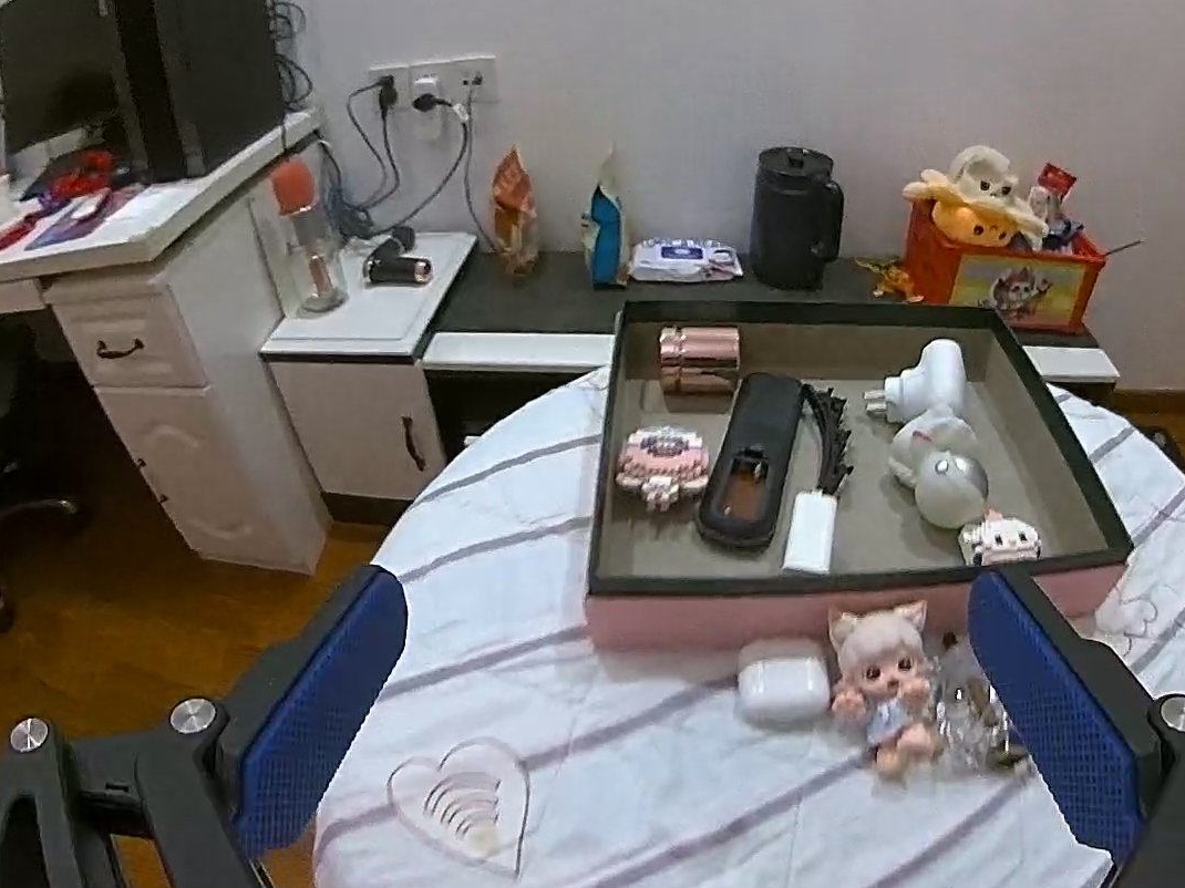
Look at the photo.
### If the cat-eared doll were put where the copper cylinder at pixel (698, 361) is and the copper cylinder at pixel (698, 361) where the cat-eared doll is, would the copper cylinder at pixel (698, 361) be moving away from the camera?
no

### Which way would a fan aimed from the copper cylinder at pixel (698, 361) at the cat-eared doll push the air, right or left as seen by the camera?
right

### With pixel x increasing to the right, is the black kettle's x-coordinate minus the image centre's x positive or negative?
positive

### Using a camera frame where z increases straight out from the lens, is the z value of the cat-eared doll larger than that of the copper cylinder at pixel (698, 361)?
no

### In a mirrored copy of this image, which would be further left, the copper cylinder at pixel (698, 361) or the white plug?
the white plug

